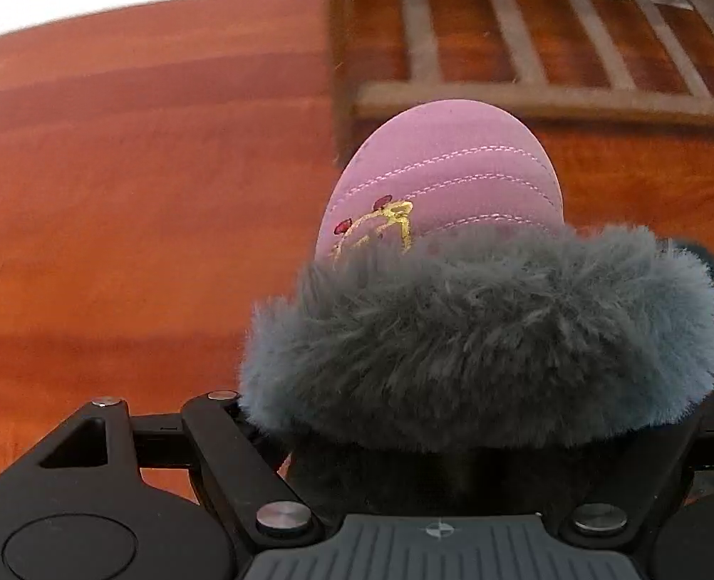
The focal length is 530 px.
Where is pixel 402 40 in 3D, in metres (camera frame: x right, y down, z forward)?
(0.033, -0.208, 0.413)

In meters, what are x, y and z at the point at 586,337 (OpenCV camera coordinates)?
(0.034, 0.008, 0.075)

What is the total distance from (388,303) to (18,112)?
47.2 centimetres

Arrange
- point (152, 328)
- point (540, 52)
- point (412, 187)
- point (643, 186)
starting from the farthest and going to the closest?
point (540, 52)
point (643, 186)
point (152, 328)
point (412, 187)

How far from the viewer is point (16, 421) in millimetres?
277

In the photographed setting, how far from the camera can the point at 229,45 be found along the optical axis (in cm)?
41.7

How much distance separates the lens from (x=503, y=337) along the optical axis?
0.078m

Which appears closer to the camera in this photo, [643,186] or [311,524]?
[311,524]

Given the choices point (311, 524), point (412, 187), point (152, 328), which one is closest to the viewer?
point (311, 524)

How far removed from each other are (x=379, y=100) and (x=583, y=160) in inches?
6.25

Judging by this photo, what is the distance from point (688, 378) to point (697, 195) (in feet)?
1.102

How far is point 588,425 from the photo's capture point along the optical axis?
0.079 meters

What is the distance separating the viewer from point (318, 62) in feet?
1.322

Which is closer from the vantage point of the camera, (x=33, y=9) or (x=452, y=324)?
(x=452, y=324)

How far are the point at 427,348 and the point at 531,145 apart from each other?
0.102 m

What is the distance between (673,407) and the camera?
7.9 centimetres

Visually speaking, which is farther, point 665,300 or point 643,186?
point 643,186

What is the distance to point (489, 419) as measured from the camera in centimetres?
8.1

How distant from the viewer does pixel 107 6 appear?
459 millimetres

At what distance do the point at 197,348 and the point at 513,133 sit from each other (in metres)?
0.216

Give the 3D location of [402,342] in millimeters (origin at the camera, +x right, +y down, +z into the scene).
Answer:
(7, 8, 82)

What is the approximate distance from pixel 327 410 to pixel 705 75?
50.5 cm

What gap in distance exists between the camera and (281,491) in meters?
0.074
